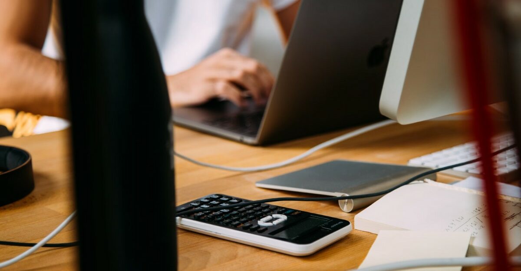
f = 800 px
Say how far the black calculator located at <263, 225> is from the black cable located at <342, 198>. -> Estimated: 9 centimeters.
